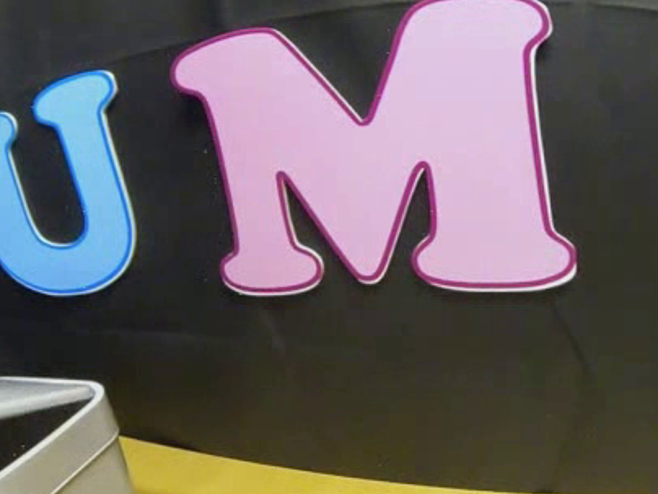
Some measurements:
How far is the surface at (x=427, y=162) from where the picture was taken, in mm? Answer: 455
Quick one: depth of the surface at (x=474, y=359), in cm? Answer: 51
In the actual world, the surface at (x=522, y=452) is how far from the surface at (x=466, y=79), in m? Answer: 0.45
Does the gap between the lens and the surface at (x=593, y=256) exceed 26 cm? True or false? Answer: true
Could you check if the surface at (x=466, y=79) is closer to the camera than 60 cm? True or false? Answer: true
